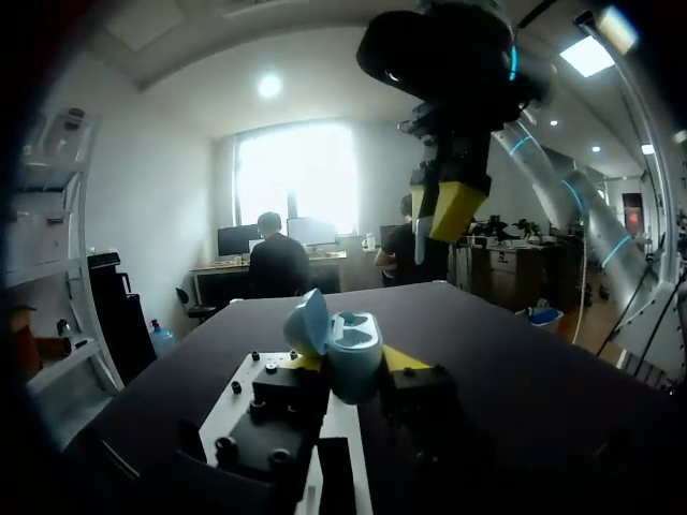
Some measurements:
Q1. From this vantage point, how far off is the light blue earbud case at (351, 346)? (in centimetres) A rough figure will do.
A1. 9 cm.

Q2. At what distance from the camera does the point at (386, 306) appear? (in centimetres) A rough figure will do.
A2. 52 cm.

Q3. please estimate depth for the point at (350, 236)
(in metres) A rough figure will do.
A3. 2.37 m.

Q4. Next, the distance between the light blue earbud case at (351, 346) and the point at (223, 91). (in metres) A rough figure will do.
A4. 2.58 m.

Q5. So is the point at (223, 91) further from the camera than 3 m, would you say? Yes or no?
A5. No.

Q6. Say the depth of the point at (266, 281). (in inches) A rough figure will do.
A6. 65 in.

